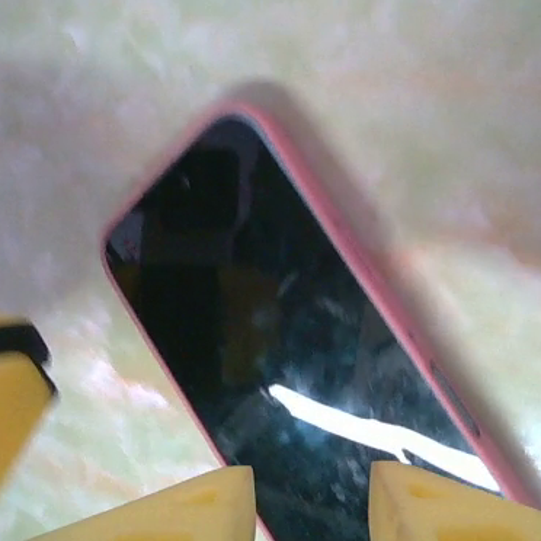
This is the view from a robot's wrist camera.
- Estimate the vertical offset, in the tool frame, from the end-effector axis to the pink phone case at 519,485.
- Down by 37 millimetres.
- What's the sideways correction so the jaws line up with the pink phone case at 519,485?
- Right by 53 millimetres.
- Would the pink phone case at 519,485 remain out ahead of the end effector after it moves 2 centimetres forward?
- Yes.
